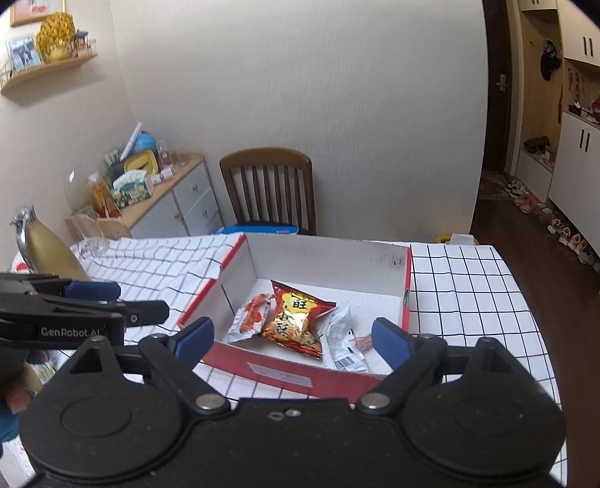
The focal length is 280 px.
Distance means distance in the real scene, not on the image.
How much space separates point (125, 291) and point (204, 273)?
8.36 inches

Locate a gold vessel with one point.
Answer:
(45, 248)

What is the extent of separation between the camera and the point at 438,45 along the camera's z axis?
73.3cm

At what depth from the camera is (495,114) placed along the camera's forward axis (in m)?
1.994

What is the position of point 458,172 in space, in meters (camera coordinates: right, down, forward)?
(0.738, -0.373, 1.054)

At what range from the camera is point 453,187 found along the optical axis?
1.104 metres

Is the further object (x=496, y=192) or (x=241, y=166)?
(x=496, y=192)

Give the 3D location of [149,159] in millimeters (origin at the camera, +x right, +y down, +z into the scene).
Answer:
(-618, -414, 1030)

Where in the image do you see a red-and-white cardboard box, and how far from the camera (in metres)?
(285, 372), 0.301 metres

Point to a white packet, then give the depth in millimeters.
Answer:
(339, 338), 387 millimeters

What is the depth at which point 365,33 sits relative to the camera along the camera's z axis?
77.6 centimetres

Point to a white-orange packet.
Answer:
(249, 317)

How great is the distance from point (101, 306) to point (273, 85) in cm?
110.1

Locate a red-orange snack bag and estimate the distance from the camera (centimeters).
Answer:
(296, 323), 37.5 centimeters

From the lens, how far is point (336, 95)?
964 mm

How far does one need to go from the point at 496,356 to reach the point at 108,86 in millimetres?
1485

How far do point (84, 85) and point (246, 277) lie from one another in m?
1.137

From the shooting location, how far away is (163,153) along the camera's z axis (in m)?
1.105

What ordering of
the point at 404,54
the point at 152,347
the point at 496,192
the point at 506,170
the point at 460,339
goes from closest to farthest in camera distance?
the point at 152,347 → the point at 460,339 → the point at 404,54 → the point at 496,192 → the point at 506,170

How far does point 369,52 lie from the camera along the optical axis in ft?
2.706

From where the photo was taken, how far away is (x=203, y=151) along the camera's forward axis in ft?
3.952
